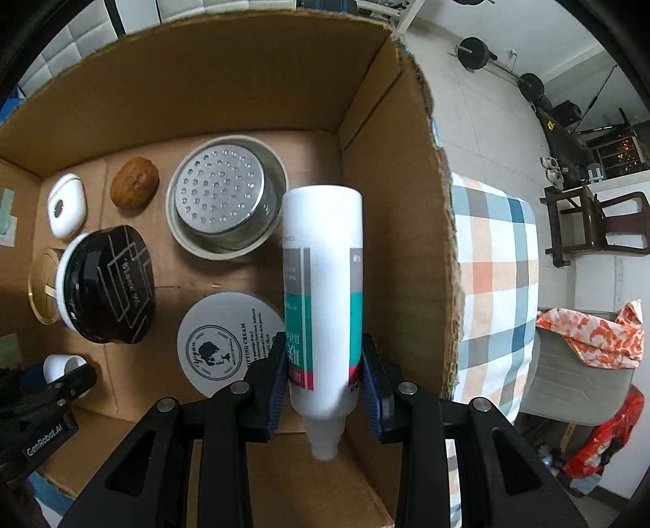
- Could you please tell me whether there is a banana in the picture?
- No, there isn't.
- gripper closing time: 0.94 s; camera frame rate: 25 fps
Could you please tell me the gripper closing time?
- 0.94 s
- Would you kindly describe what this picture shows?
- A black gripper reaches over a cardboard box holding a white tube and several small items, with a room containing a chair, cloths and gym weights in the background.
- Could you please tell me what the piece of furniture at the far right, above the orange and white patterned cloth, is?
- A dark wooden chair
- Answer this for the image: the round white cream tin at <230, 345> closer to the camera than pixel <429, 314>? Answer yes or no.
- no
